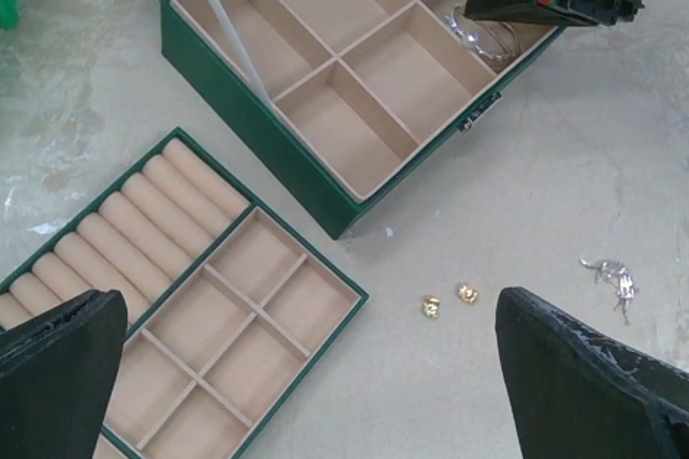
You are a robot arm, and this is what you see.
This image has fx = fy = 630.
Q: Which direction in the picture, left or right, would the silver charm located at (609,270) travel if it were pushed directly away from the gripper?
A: right
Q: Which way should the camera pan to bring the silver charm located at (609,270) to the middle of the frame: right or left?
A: right
